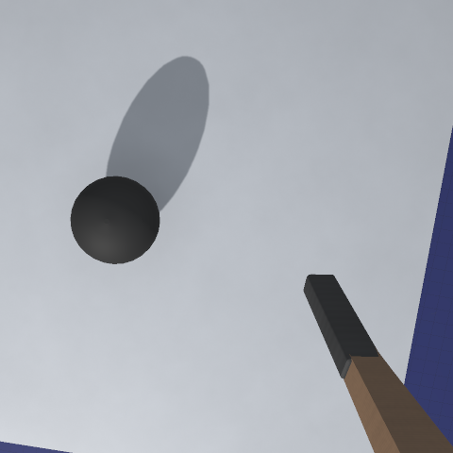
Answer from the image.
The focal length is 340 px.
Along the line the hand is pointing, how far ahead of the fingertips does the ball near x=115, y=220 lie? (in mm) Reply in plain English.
Only counting the approach direction, the ball near x=115, y=220 is forward of the fingertip plane by 80 mm.

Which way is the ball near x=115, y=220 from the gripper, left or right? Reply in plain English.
To line up with the ball near x=115, y=220, the gripper must shift left.

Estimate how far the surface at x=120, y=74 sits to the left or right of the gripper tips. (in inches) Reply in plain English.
Laterally, the surface at x=120, y=74 lies away from the gripper tips by 1.4 in to the left.

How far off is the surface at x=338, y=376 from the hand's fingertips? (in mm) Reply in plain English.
The straight-line distance between the gripper tips and the surface at x=338, y=376 is 211 mm.

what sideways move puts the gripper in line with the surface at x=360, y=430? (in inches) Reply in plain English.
The left/right gap between the gripper fingers and the surface at x=360, y=430 measures 5.7 in to the right.

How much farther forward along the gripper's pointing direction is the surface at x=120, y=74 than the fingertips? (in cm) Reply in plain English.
The gripper's remaining advance to be level with the surface at x=120, y=74 is 18.0 cm.

